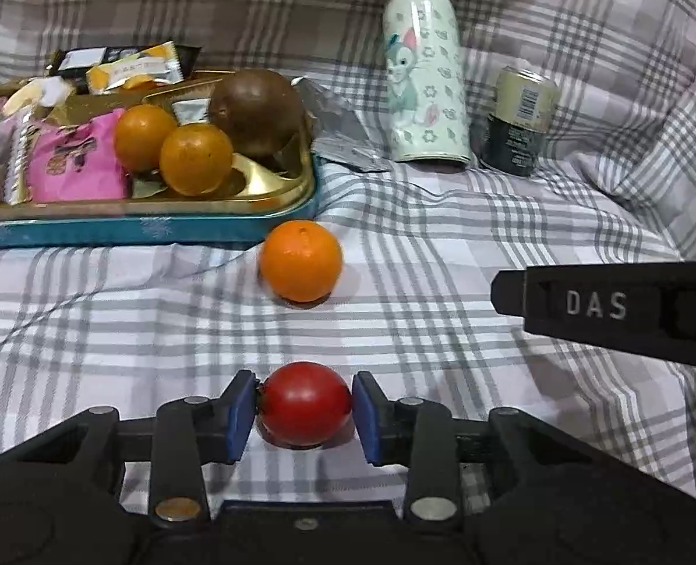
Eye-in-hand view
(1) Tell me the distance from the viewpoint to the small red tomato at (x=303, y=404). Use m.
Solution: 0.138 m
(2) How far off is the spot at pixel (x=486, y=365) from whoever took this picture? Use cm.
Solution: 21.1 cm
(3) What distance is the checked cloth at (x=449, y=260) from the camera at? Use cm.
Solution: 26.1 cm
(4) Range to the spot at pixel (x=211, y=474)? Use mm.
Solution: 148 mm
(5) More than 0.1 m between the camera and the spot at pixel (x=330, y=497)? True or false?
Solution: true
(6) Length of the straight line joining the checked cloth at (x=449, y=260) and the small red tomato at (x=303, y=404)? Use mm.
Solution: 154 mm
